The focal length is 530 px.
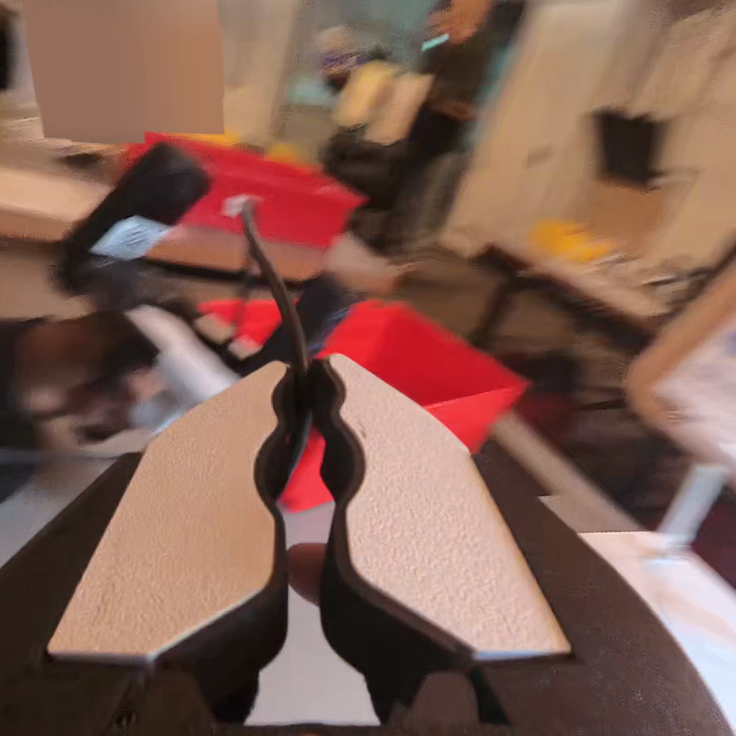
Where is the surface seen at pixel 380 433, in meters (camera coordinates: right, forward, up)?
(0.001, 0.101, -0.013)

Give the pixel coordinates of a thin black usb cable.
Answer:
[280, 297]

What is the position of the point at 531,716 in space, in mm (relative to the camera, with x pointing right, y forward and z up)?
(17, 57, -38)

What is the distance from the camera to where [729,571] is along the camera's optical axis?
64.41 inches

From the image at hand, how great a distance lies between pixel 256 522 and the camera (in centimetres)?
7.8

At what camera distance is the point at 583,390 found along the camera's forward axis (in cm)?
313.6

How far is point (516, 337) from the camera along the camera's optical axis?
12.701 feet

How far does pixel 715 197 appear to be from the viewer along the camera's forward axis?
4631mm

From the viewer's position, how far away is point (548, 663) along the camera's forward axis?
0.063m

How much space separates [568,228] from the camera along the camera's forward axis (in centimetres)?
252.5

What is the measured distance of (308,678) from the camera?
31.1cm
